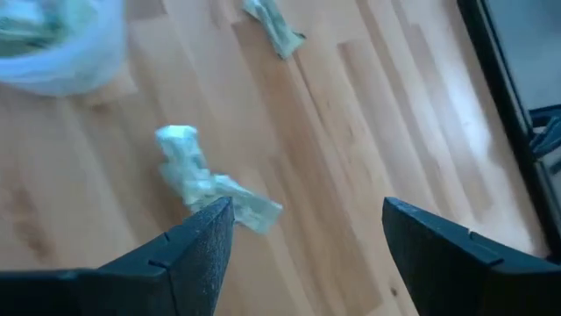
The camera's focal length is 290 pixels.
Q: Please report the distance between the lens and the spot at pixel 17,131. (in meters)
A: about 0.183 meters
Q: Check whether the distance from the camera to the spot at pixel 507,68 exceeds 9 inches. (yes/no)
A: yes
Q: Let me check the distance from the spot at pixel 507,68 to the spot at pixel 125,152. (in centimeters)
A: about 41.1 centimeters
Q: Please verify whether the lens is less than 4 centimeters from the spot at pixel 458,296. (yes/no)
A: no
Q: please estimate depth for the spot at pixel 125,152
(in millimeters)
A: about 203 millimeters
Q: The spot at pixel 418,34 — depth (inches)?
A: about 12.3 inches
